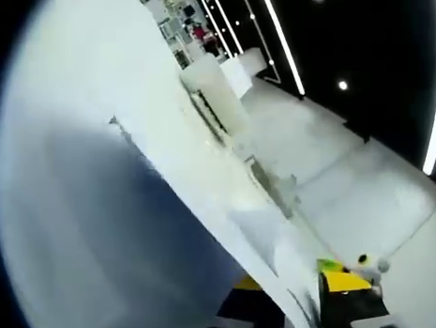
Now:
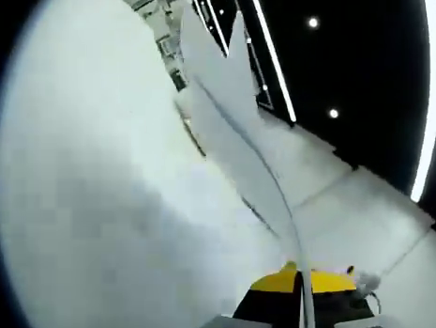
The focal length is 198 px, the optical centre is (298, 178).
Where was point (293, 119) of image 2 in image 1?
[302, 92]
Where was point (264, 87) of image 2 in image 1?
[271, 62]
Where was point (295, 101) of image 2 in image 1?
[304, 75]
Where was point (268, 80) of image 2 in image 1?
[274, 54]
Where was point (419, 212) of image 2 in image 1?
[431, 185]
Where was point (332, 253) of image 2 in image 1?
[344, 226]
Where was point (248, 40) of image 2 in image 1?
[252, 16]
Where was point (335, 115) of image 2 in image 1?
[345, 87]
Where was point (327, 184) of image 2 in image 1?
[338, 157]
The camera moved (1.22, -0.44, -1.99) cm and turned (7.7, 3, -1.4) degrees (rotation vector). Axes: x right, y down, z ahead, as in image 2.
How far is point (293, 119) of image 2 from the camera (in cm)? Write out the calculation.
Same point in image 1: (302, 92)
Lens distortion: too large to triangulate
Estimated depth ≈ 484.4 cm
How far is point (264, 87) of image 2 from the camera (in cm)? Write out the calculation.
Same point in image 1: (271, 62)
Lens distortion: too large to triangulate
Estimated depth ≈ 537.4 cm
